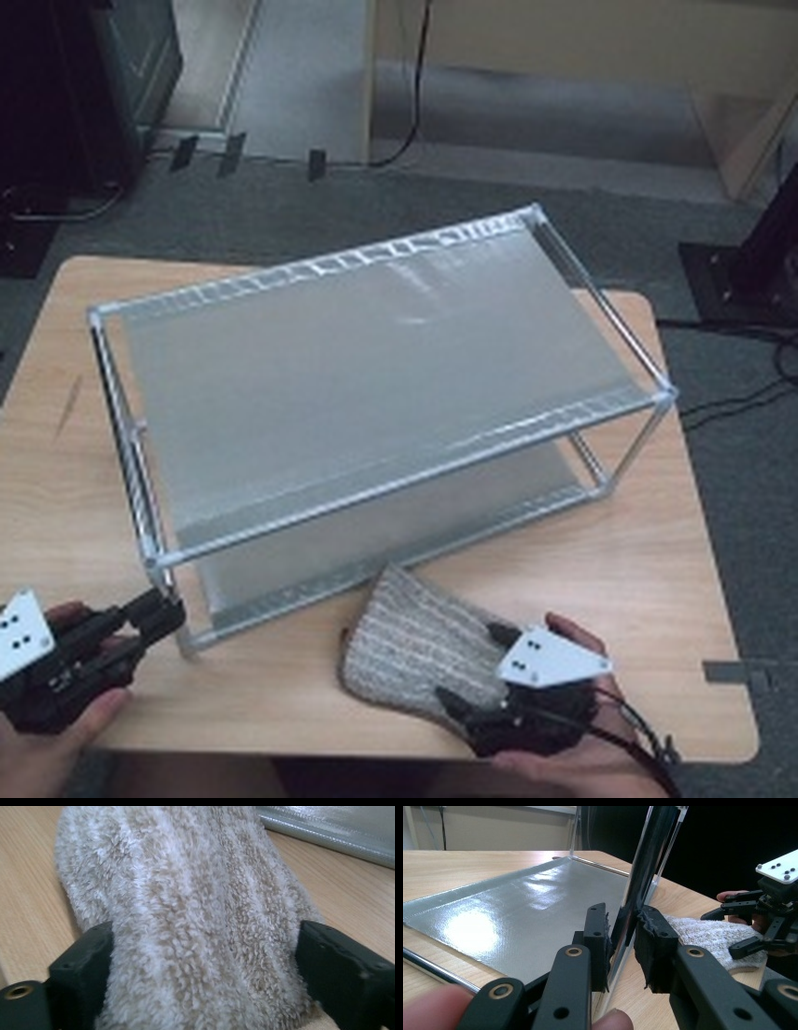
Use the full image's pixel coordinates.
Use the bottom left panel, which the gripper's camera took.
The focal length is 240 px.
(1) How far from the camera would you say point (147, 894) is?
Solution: 8.5 cm
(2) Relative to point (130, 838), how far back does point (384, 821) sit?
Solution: 9.1 cm
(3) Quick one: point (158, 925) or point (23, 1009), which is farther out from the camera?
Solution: point (158, 925)
